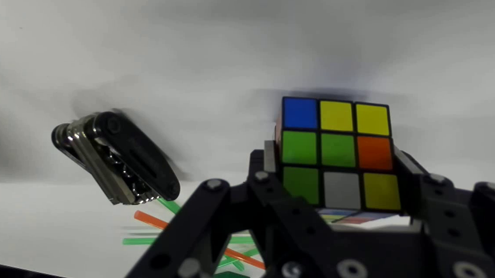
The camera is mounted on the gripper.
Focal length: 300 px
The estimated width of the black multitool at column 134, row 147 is 4 cm.
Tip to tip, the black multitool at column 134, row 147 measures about 8 cm.
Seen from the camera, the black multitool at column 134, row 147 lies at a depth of 20 cm.
